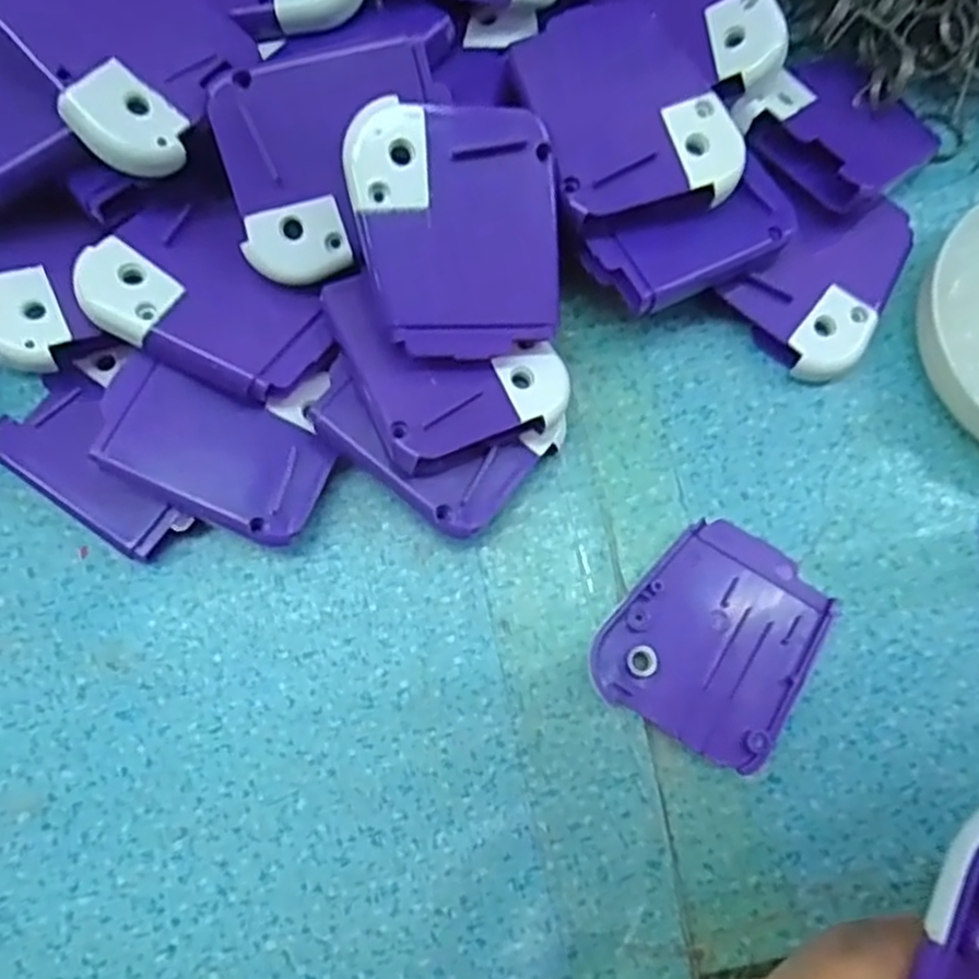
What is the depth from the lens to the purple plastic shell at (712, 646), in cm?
21.6
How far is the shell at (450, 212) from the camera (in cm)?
19.7
